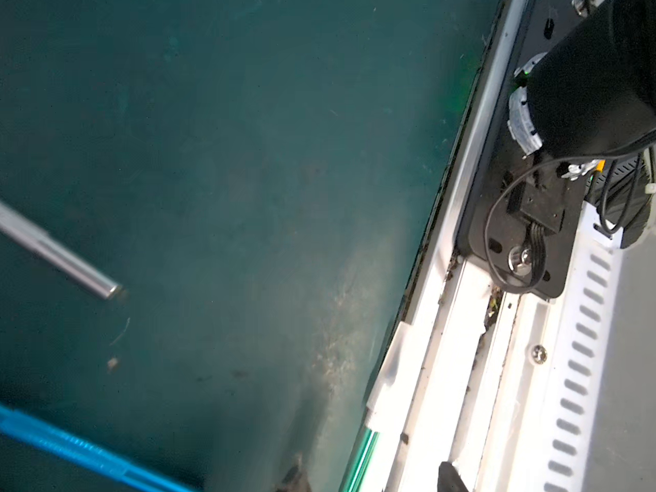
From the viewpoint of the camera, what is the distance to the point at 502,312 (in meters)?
0.174

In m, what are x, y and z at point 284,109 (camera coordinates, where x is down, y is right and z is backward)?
(-0.058, -0.019, -0.168)

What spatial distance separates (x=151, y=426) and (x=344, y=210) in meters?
0.112

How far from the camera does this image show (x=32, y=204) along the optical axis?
140 millimetres

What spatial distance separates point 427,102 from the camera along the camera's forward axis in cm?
18.8

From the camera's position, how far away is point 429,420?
0.508 ft

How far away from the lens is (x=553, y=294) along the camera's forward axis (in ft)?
0.573

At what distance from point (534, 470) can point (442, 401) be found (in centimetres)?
6.2

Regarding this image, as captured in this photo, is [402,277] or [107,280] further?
[402,277]

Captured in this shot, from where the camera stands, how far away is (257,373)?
5.76 inches

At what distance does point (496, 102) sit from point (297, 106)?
0.368ft

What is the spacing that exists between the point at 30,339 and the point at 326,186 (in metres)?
0.122

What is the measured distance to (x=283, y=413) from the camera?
0.478ft

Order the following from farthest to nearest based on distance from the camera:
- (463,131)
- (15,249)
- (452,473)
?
(463,131) > (15,249) > (452,473)

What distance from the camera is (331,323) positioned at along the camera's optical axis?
6.16 inches

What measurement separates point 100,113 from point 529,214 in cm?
19.8

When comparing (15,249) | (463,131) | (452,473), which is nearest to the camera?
(452,473)

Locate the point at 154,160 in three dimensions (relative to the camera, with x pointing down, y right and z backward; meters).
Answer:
(-0.032, -0.068, -0.152)

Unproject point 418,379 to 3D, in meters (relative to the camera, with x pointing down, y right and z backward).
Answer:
(0.061, 0.045, -0.162)

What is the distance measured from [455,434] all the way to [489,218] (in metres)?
0.103

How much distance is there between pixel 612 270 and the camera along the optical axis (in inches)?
7.71

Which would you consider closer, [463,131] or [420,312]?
[420,312]
